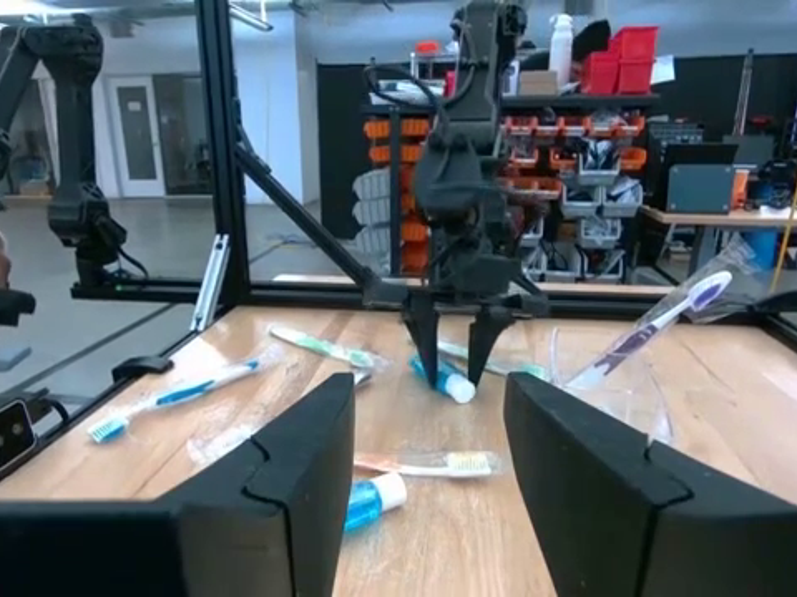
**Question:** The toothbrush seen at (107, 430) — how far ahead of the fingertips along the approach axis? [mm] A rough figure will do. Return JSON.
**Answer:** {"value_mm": 289}

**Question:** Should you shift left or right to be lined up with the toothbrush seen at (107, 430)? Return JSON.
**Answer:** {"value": "left"}

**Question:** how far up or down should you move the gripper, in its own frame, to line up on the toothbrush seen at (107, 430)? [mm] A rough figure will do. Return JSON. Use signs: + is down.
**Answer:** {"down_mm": 206}

